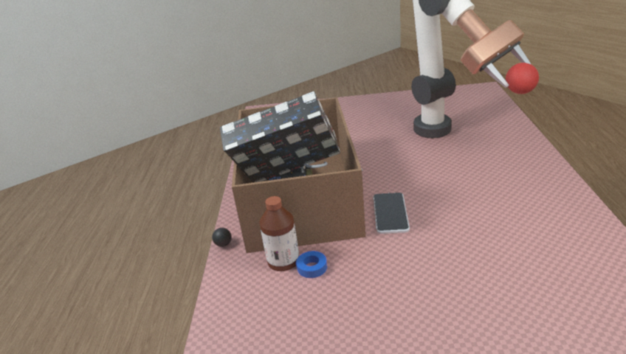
Distance from camera: which is greater, the spot at (431, 99) or the bottle at (279, 236)?
a) the spot at (431, 99)
b) the bottle at (279, 236)
a)
Distance from camera: which is greater, the box at (280, 139) or the spot at (333, 114)?
a) the spot at (333, 114)
b) the box at (280, 139)
a)
Distance from camera: which is greater, the spot at (438, 135) or the phone at (390, 213)?
a) the phone at (390, 213)
b) the spot at (438, 135)
b)
What's the distance to the ball at (221, 237) from the camera position?
a) 1084 mm
b) 706 mm
a)
Distance from the bottle at (279, 236) to the ball at (221, 237)?
a) 171 mm
b) 115 mm
a)
Tell me how far into the scene the spot at (266, 125) sits, measured from the camera.
a) 458 mm
b) 1002 mm
c) 2195 mm
d) 4806 mm
b)
